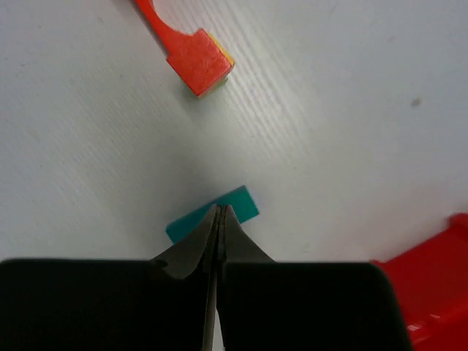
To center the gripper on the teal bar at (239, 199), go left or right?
right

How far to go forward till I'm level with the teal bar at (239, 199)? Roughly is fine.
approx. 0.05 metres

